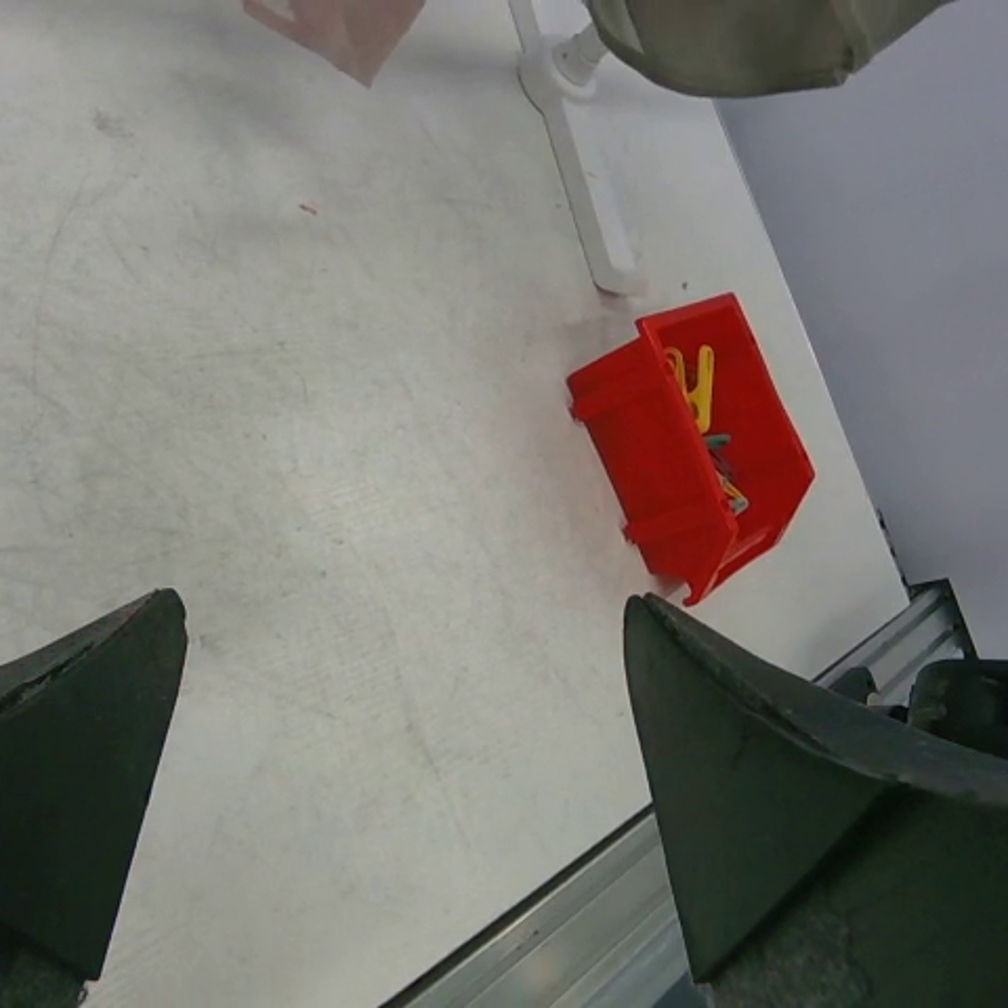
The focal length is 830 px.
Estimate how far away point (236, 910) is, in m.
0.343
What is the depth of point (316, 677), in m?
0.393
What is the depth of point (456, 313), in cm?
51.4
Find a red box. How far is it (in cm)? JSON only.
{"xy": [633, 408], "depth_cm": 52.1}
